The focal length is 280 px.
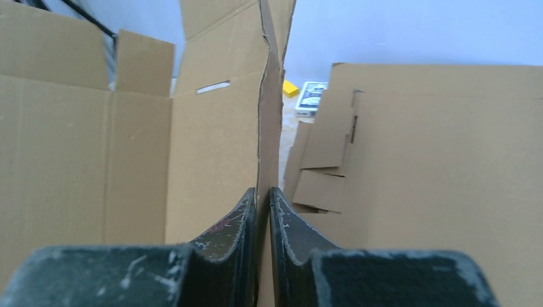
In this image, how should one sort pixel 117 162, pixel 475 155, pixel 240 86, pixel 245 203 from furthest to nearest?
pixel 475 155 > pixel 117 162 > pixel 240 86 > pixel 245 203

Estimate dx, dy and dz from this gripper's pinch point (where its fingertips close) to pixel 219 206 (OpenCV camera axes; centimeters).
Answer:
(-3.6, 1.9, 6.4)

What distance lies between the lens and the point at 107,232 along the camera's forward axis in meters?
0.240

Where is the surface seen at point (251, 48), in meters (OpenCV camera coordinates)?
(-0.014, -0.077, 0.197)

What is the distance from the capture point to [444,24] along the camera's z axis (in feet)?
1.381

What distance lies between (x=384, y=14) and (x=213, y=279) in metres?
0.509

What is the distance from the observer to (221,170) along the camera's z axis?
214mm

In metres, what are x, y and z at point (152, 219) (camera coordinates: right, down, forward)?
(-0.113, 0.061, 0.263)

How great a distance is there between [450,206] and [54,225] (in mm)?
392

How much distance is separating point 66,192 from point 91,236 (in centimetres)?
4.2

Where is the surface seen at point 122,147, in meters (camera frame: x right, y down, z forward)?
(-0.134, -0.007, 0.248)

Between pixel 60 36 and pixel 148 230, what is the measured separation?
0.178 m

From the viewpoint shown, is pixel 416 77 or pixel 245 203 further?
pixel 416 77

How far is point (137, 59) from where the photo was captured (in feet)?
0.838

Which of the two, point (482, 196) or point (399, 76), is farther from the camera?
point (399, 76)

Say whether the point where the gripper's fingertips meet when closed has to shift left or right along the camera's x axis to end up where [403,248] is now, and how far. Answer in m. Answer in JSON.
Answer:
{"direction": "right", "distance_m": 0.145}

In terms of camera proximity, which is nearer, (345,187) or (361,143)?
(345,187)

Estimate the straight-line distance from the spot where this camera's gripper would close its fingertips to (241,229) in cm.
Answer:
6.1

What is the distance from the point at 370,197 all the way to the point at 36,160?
335mm

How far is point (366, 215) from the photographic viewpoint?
0.328 metres

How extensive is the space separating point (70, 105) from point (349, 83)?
0.406 m

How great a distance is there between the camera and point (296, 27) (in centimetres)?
52.1

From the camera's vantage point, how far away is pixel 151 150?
0.861ft

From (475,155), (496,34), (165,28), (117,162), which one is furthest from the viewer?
(165,28)

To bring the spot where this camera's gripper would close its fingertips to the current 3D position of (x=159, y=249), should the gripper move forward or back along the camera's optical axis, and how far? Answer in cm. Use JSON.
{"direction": "back", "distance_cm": 11.6}

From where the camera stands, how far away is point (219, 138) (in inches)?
8.58

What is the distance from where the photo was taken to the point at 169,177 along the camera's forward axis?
27.0 centimetres
